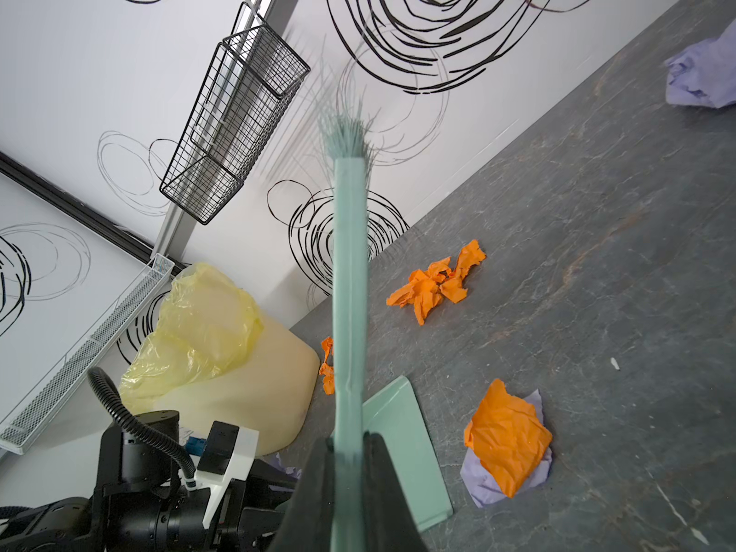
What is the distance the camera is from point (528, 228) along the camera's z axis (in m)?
0.363

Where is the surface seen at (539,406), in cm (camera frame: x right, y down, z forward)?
(12.9, 9.3, 24.5)

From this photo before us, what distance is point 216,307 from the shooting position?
18.66 inches

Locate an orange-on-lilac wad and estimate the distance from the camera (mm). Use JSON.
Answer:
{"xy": [508, 439], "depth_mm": 228}

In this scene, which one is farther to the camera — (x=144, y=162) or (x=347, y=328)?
(x=144, y=162)

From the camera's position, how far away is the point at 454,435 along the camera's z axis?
28.6 centimetres

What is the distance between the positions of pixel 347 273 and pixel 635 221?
0.968 ft

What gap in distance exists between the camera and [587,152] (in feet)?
1.178

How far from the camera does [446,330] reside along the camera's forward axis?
0.373 metres

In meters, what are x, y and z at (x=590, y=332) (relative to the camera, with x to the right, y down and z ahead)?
(0.168, 0.040, 0.248)

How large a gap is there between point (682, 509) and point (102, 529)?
0.437 meters

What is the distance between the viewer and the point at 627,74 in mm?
381

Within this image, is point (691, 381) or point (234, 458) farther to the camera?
point (234, 458)

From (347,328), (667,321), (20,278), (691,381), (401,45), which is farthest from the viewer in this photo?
(20,278)

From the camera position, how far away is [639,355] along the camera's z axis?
21.6cm

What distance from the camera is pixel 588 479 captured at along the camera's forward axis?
0.199 m

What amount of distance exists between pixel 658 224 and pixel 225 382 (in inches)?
20.23

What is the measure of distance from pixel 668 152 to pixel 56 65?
96.2 cm
